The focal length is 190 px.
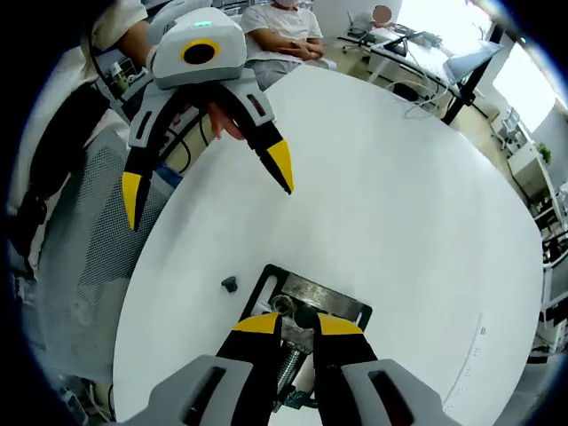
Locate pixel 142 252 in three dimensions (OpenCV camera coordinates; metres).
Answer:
(-0.229, 0.041, 0.217)

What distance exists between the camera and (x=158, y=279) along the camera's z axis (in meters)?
0.20

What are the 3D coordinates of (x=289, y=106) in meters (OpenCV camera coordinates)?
(-0.007, -0.229, 0.314)

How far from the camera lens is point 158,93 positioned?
9.8cm

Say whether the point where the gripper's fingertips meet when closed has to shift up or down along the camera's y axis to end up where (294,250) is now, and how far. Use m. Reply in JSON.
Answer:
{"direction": "up", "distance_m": 0.031}

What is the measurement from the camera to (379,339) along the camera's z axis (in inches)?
7.23

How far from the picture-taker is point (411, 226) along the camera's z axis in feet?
0.77

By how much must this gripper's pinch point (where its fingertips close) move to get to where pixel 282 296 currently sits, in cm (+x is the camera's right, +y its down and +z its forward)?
(-1.3, 0.2, 3.3)

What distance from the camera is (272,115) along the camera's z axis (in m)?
0.15

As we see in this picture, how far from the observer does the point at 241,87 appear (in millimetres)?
134

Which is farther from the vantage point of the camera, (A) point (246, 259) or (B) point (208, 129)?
(B) point (208, 129)

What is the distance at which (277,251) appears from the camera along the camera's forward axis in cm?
22.2

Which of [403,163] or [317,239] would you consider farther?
[403,163]

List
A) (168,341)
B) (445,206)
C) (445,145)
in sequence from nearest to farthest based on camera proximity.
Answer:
(168,341) < (445,206) < (445,145)

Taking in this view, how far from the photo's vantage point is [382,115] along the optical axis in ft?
1.04

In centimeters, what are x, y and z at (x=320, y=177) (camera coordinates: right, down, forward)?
(3.9, -6.6, 25.7)

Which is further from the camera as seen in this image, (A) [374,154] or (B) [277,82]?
(B) [277,82]

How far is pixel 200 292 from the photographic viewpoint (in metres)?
0.20

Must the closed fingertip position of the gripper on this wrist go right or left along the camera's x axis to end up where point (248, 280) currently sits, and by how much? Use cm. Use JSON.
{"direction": "left", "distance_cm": 5.6}

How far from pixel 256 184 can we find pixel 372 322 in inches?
9.25

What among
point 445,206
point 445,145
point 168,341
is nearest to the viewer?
point 168,341

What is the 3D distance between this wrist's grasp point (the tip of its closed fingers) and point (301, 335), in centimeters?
4.7

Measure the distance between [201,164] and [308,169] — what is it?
171 millimetres

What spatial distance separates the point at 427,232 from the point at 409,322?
0.13 meters

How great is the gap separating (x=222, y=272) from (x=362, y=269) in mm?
170

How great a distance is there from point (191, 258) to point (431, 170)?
0.42 m

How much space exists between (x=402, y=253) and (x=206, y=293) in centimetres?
25.7
